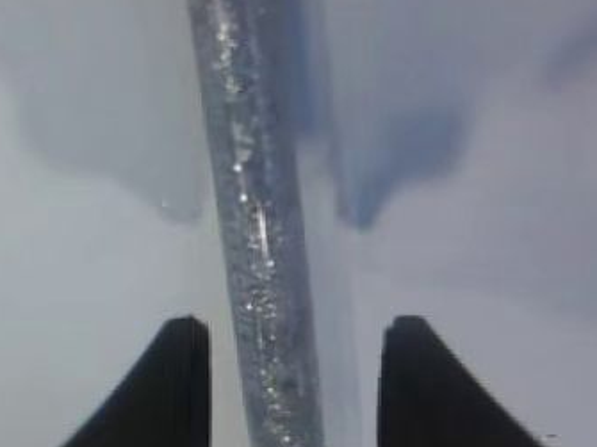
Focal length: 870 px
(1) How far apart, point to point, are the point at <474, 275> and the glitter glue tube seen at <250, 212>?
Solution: 4.2 centimetres
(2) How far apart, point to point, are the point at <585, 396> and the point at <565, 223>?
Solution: 3.5 centimetres
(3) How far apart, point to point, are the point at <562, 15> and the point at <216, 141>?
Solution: 5.8 centimetres
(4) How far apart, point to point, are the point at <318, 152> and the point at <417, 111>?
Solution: 1.8 centimetres
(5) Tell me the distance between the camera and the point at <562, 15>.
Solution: 13.7 centimetres
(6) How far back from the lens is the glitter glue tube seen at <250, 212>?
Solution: 14.3 centimetres
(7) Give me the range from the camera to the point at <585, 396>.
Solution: 16.6 centimetres
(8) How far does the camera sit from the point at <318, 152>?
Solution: 14.7 centimetres
